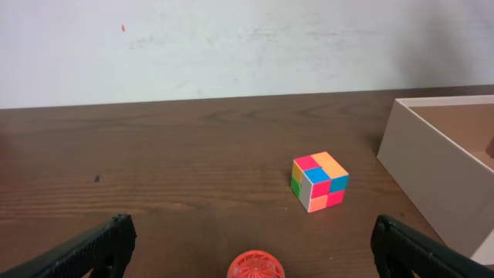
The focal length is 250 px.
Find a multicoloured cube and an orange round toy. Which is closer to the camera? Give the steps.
Multicoloured cube: pixel (319, 176), depth ≈ 29.3 cm
Orange round toy: pixel (256, 265), depth ≈ 22.9 cm
Comparison: 22.9 < 29.3
Closer to the camera: orange round toy
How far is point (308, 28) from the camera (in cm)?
54.1
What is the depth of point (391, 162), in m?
0.361
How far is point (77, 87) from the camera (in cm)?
57.1
